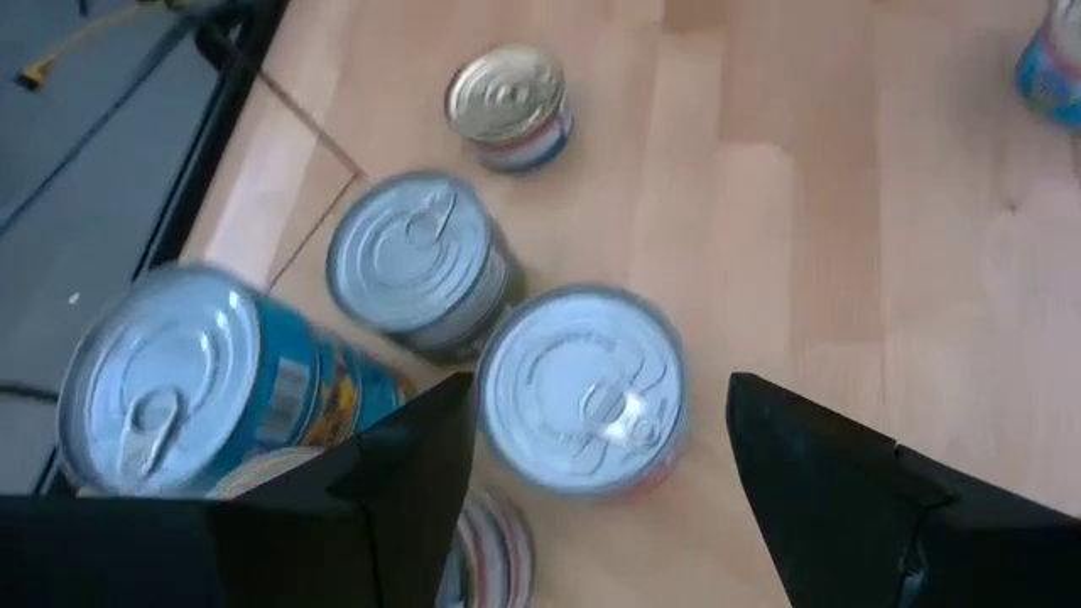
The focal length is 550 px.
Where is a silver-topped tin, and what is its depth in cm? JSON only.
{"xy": [581, 394], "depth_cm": 19.7}
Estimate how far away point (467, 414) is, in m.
0.105
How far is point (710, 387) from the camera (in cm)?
26.4
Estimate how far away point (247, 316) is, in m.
0.191
